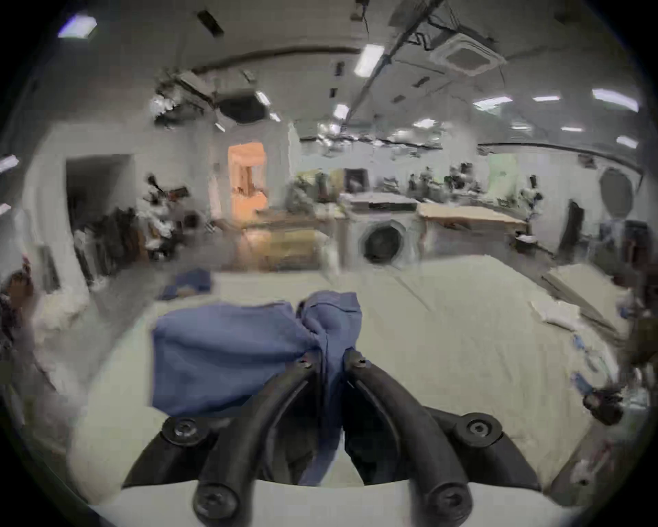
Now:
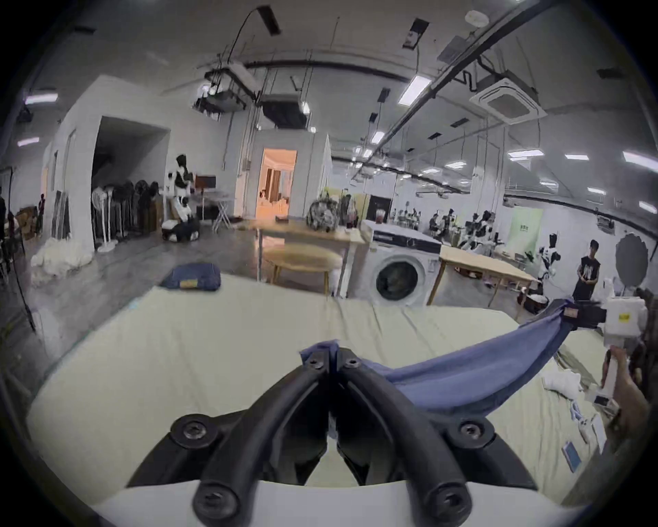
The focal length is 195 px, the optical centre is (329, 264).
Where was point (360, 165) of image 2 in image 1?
[329, 141]
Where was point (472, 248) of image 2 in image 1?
[453, 201]
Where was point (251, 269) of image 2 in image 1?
[242, 264]
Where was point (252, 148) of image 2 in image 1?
[218, 150]
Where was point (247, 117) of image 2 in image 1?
[207, 121]
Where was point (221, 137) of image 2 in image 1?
[185, 147]
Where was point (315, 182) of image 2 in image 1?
[287, 168]
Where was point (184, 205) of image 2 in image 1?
[163, 222]
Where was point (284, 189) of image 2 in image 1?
[258, 182]
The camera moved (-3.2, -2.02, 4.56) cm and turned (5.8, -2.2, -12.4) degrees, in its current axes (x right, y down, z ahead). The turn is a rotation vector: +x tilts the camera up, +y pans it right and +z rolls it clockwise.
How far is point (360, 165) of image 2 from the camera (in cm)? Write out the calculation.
Same point in image 1: (329, 141)
Lens distortion: too large to triangulate
Depth by eye ≈ 738.8 cm
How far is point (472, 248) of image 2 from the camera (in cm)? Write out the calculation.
Same point in image 1: (453, 201)
Lens distortion: too large to triangulate
Depth by eye ≈ 374.6 cm
